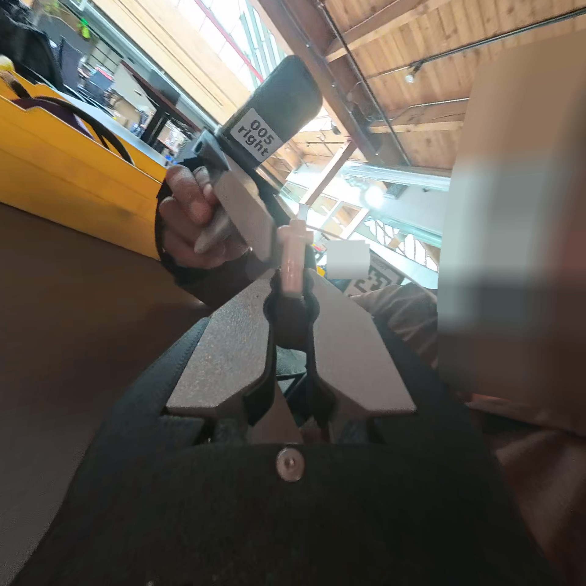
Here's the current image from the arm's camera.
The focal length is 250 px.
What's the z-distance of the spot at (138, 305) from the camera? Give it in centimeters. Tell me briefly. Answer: Along the camera's viewing axis, the spot at (138, 305) is 25.2 centimeters out.
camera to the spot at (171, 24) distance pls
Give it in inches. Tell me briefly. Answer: The distance between the lens and the spot at (171, 24) is 179.0 inches.
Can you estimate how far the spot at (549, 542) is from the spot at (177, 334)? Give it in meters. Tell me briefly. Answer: Between the spot at (177, 334) and the spot at (549, 542), the distance is 0.395 meters.
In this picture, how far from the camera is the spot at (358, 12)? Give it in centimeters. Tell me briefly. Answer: The z-distance from the camera to the spot at (358, 12) is 287.7 centimeters.
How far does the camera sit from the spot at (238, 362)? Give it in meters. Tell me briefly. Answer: In camera coordinates, the spot at (238, 362) has a depth of 0.077 meters.
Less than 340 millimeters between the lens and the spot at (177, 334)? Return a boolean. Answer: True
